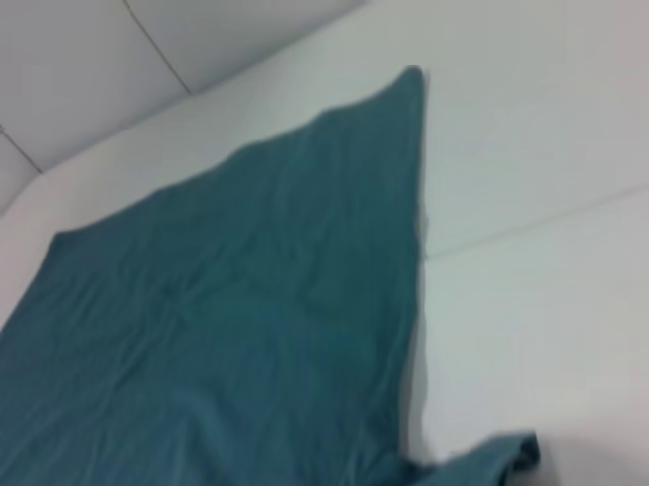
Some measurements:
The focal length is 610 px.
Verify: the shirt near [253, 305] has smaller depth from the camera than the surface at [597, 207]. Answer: No.
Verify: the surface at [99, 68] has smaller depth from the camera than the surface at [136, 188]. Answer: No.
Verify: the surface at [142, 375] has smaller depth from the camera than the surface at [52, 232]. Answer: Yes.
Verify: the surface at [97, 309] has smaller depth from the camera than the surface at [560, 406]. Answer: No.
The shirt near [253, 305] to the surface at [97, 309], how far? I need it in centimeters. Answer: roughly 22.1 cm
